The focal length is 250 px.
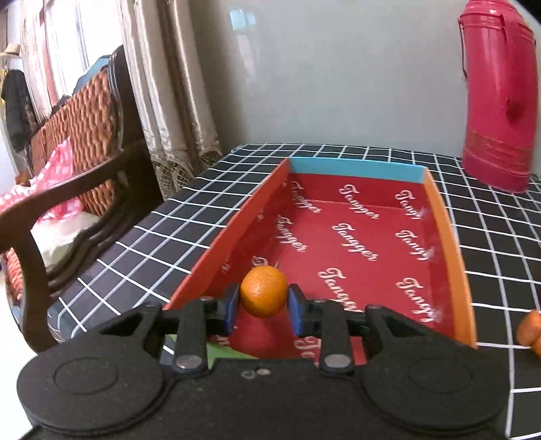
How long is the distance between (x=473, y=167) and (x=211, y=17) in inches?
25.07

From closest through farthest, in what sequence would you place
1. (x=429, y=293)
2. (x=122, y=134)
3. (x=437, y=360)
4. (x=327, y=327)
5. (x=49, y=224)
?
(x=437, y=360) → (x=327, y=327) → (x=429, y=293) → (x=122, y=134) → (x=49, y=224)

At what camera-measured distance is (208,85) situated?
0.552m

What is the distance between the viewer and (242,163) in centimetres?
46.1

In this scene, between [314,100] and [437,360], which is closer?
[437,360]

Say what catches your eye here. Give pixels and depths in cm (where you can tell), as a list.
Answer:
- wooden wicker chair (74, 175)
- red box (354, 237): 23.4 cm

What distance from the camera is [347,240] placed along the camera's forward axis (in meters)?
0.232

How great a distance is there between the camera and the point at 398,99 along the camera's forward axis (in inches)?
15.20

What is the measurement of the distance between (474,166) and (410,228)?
0.222 m

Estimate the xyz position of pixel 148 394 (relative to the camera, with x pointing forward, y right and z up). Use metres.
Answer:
(0.044, -0.027, -0.037)

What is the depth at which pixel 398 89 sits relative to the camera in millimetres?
375

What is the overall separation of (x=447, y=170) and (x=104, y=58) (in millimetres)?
960

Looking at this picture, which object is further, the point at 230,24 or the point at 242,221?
the point at 230,24

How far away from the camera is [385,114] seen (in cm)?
41.7

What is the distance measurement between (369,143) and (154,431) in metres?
0.539

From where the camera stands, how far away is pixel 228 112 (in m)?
0.574

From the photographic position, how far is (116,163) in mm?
527

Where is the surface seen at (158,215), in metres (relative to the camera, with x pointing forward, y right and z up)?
(0.346, -0.157, 0.021)
